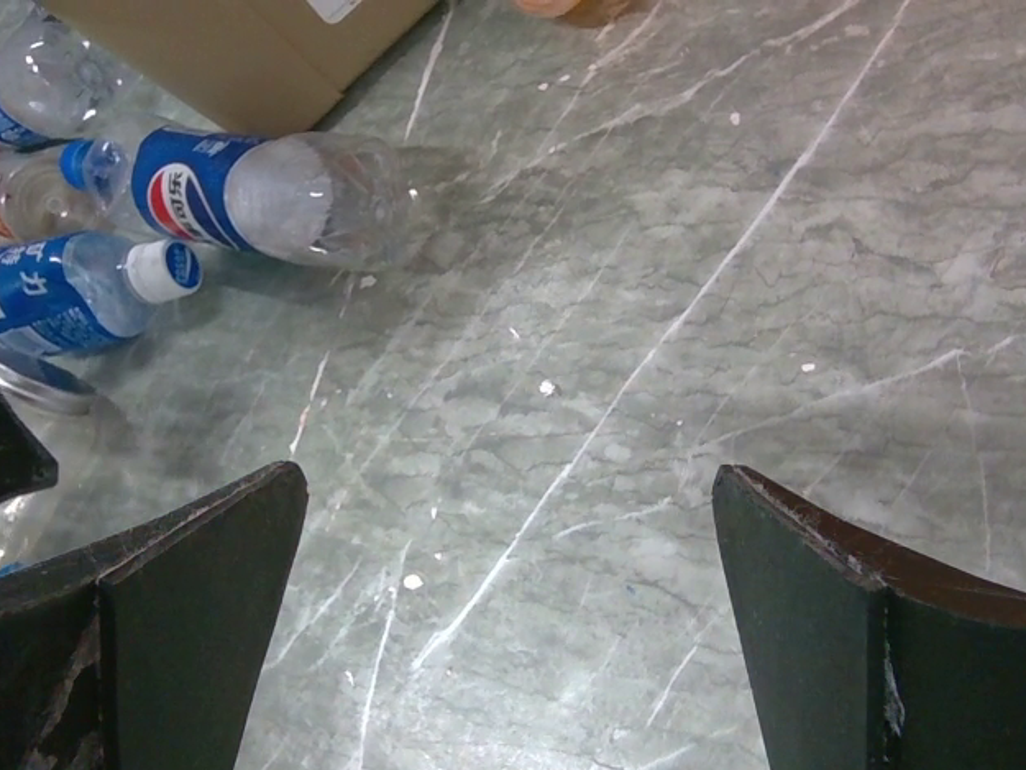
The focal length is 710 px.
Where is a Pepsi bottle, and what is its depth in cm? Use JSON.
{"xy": [271, 189], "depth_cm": 29.8}
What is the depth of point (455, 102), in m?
0.35
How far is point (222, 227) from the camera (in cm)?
31.8
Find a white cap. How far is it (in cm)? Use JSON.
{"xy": [161, 273], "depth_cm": 35.9}
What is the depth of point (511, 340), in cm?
29.8
